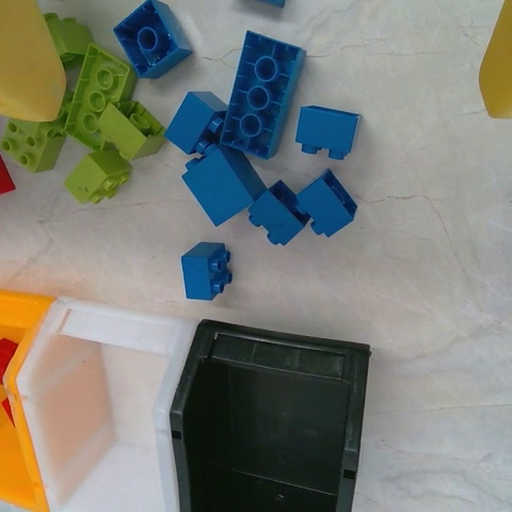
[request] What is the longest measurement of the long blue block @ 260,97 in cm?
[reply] Roughly 6.4 cm at its longest.
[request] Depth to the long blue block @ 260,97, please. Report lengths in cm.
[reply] I'd estimate 24.2 cm.
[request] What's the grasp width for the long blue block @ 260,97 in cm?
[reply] Best guess: 3.5 cm.
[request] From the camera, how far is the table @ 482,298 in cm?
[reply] 26.8 cm.
